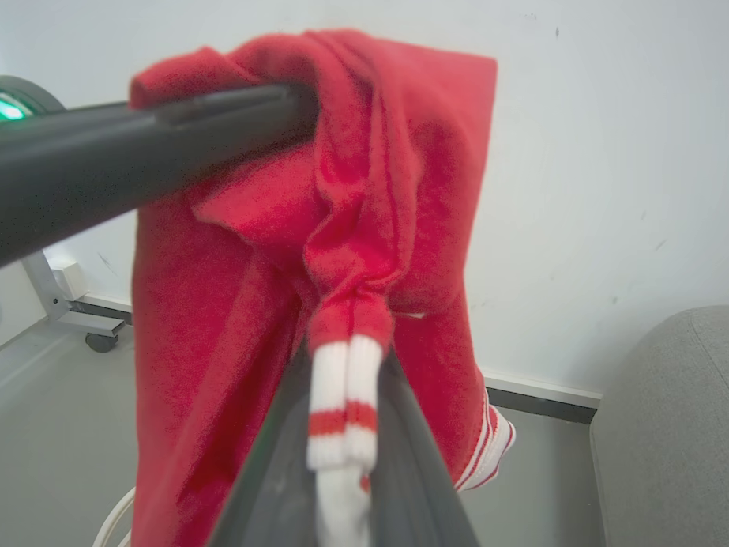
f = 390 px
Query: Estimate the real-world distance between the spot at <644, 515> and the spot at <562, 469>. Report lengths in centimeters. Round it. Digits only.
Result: 27
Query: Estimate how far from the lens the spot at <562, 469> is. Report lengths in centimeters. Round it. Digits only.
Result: 57
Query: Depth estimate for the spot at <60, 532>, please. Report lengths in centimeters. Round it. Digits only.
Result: 51
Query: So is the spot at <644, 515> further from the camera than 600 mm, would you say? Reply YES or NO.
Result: NO.
